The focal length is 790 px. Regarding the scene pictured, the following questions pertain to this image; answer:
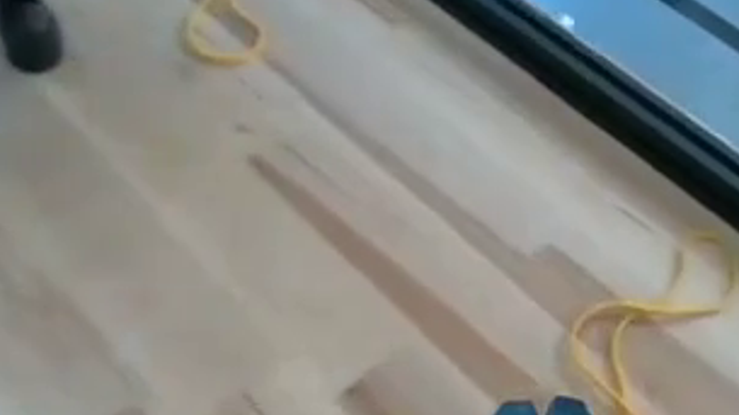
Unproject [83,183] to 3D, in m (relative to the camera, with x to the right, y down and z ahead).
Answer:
(-0.116, -0.009, 0.345)

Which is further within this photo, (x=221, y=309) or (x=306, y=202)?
(x=306, y=202)

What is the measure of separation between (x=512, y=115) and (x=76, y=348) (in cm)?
21.3

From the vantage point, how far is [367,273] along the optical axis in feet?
1.040

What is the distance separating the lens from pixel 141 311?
30.6 centimetres

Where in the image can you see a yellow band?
(638,311)

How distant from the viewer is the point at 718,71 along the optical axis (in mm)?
1711

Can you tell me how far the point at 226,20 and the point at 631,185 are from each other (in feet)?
0.701

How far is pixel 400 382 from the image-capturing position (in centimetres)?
28.6

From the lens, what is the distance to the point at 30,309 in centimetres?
30.6

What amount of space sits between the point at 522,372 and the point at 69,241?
184mm

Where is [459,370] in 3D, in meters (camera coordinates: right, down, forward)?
(0.034, 0.061, 0.289)

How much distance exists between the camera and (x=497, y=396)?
11.09 inches

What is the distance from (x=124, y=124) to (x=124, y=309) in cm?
9.6

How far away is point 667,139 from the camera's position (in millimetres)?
345

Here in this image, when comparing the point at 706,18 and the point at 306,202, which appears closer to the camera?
the point at 306,202

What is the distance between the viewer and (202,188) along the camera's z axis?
34.5 centimetres

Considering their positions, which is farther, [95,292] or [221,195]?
[221,195]
